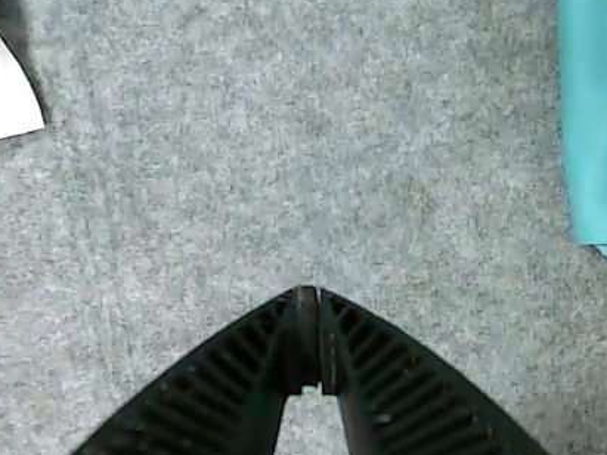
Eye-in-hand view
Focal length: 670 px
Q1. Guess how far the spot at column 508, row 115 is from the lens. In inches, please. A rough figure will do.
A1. I'd say 9 inches.

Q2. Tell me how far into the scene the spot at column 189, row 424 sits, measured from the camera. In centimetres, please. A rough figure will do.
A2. The depth is 9 centimetres.

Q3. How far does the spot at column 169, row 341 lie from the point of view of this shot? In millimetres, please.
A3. It's about 266 millimetres away.

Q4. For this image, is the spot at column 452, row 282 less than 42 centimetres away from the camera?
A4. yes

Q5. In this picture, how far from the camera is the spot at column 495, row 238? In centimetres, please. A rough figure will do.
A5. I'd say 25 centimetres.

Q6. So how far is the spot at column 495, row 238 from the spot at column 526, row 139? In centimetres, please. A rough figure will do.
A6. Close to 4 centimetres.

